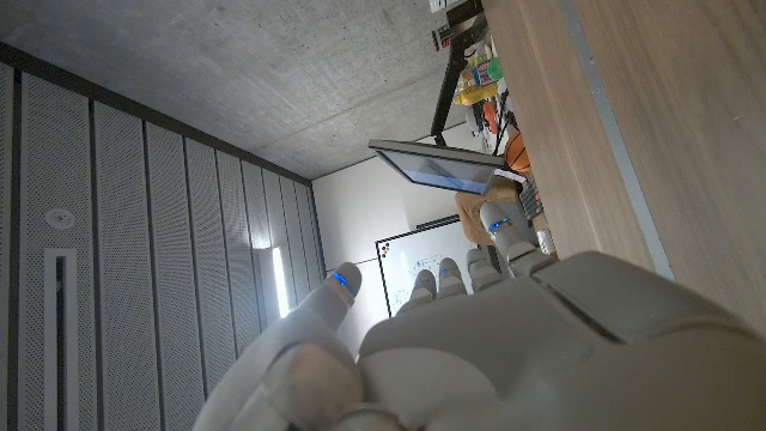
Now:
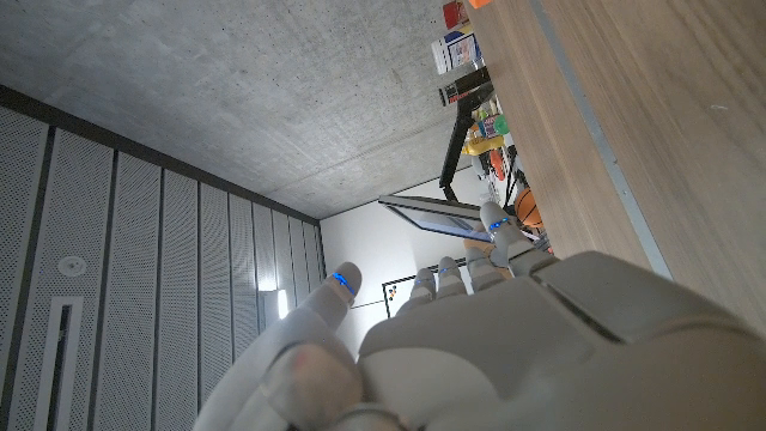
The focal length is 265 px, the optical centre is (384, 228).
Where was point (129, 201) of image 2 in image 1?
[112, 154]
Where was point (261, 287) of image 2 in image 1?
[255, 247]
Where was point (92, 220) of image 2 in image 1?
[75, 173]
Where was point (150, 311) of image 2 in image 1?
[145, 265]
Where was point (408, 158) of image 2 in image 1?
[401, 113]
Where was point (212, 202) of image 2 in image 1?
[199, 159]
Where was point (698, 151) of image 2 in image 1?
[660, 16]
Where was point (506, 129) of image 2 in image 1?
[500, 74]
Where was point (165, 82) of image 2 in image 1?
[136, 19]
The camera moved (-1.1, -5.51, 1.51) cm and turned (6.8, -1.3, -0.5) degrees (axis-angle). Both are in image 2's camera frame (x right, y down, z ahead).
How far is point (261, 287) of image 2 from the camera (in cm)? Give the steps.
Match in image 1: (255, 247)
Lens distortion: small
With the camera's turn undone = (255, 247) rotated by (-6.8, 1.3, 0.5) degrees = (260, 278)
Parallax in y = 278 - 287 = -9 px, too small to triangulate
Depth by eye ≈ 178.9 cm
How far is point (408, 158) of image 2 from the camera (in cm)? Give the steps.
Match in image 1: (401, 113)
Lens distortion: small, but non-square pixels can throw off triangulation
Depth by eye ≈ 201.1 cm
